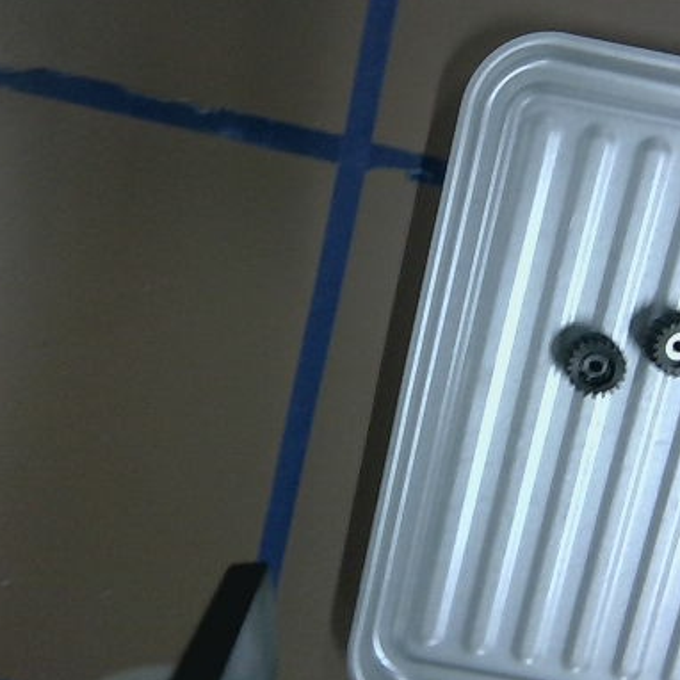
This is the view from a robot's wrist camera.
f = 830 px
- am I lined up on the small dark bearing gear at (x=591, y=360) to within 0.034 m
- No.
- Where does the ribbed metal tray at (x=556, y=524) sit, left or right, with respect to the gripper?
- The ribbed metal tray is positioned to the gripper's right.
- Check whether the end effector's approach axis comes within 0.04 m of the small black bearing gear at (x=679, y=346).
- No.
- How much more must the gripper move forward for its fingers to be level with the small black bearing gear at (x=679, y=346)?
- Depth-wise, along the approach, the small black bearing gear at (x=679, y=346) lies in front of the fingers by 0.139 m.
- Report the distance the small dark bearing gear at (x=591, y=360) lies ahead of the fingertips along the gripper's heading.
- The along-axis distance from the fingertips to the small dark bearing gear at (x=591, y=360) works out to 0.134 m.
- Along the line the hand is pointing, how far ahead of the fingertips does the ribbed metal tray lie?
- The forward offset of the ribbed metal tray from the gripper's fingertips along the tool axis is 0.148 m.
